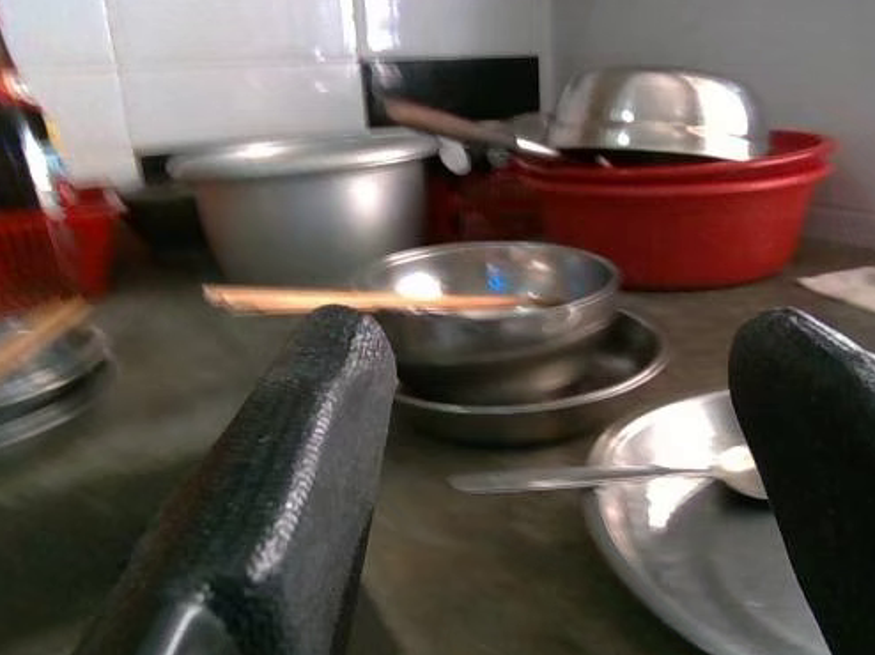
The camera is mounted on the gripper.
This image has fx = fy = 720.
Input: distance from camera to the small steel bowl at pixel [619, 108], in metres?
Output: It's about 0.605 m away.
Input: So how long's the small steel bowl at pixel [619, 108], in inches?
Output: It comes to about 6.7 in.
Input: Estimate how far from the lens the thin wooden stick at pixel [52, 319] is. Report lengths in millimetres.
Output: 433 mm from the camera.
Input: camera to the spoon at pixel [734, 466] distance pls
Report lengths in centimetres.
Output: 30.9 cm from the camera.
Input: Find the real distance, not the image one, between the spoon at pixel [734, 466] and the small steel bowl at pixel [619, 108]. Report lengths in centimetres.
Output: About 36.8 cm, straight-line.
